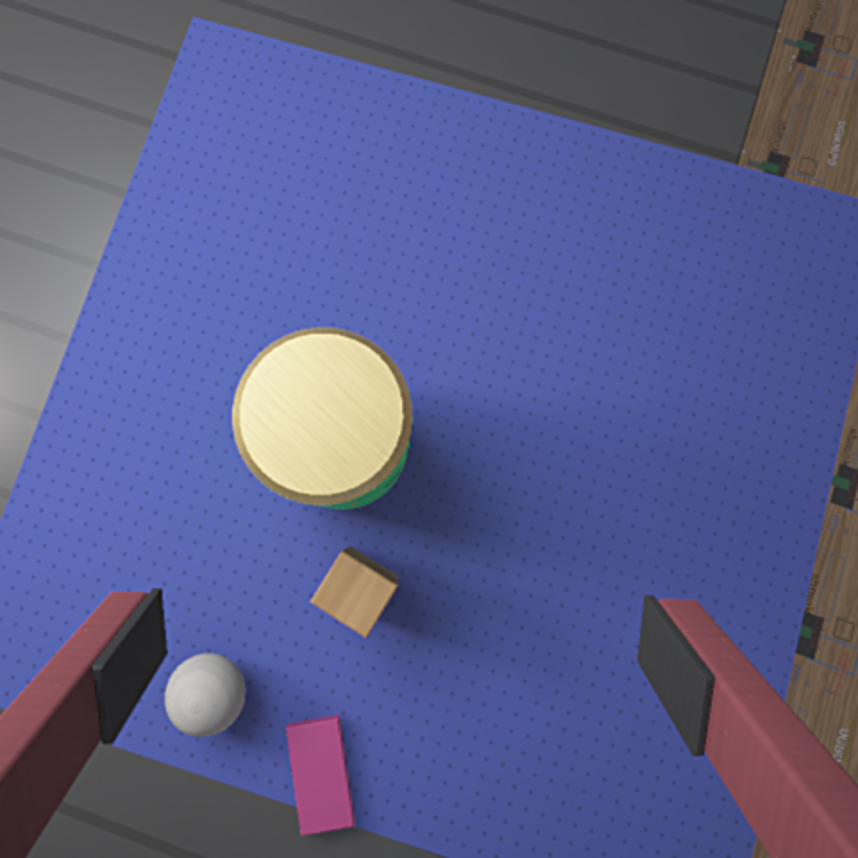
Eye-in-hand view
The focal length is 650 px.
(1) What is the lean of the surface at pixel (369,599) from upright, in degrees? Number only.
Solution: 90
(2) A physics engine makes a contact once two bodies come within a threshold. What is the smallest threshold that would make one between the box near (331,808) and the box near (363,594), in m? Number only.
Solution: 0.053
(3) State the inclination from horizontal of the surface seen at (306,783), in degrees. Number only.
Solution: 0
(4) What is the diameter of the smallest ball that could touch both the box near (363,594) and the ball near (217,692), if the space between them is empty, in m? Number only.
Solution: 0.058
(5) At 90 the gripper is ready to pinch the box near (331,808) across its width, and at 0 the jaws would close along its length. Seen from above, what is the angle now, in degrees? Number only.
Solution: 80
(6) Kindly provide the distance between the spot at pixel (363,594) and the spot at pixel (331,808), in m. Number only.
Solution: 0.128
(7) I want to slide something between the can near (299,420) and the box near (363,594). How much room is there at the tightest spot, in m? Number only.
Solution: 0.020
